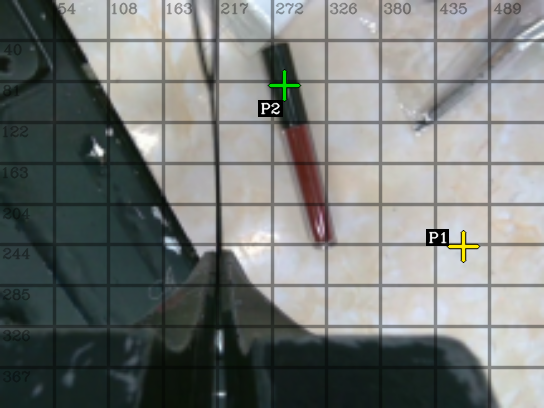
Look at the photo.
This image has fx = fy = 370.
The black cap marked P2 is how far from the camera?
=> roughly 17.2 cm
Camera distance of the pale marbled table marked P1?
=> roughly 21.7 cm
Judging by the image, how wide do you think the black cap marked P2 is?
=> roughly 1.3 cm
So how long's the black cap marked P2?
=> roughly 3.8 cm
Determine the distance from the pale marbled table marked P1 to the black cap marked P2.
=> roughly 14.7 cm
